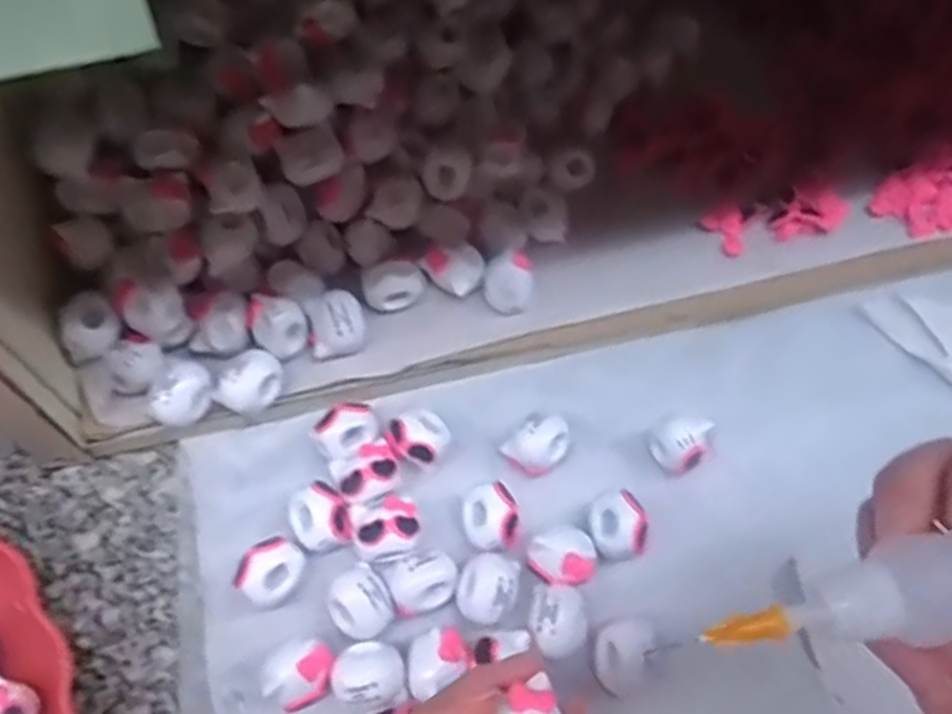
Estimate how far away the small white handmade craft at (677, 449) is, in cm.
31.9
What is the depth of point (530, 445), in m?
0.31
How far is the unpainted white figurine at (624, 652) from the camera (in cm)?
28.2
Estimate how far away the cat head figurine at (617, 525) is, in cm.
30.5
